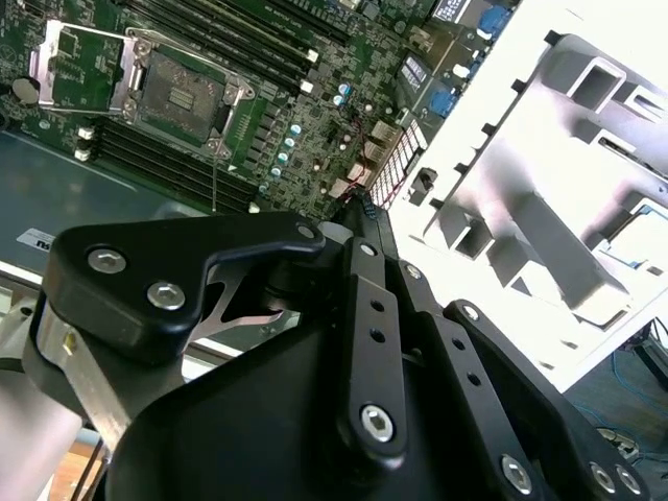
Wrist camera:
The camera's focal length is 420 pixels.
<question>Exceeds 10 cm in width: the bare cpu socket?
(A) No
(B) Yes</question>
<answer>(A) No</answer>
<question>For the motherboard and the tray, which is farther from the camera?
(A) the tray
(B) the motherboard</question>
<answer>(A) the tray</answer>
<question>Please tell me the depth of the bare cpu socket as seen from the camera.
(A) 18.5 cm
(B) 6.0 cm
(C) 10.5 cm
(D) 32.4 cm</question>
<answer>(D) 32.4 cm</answer>
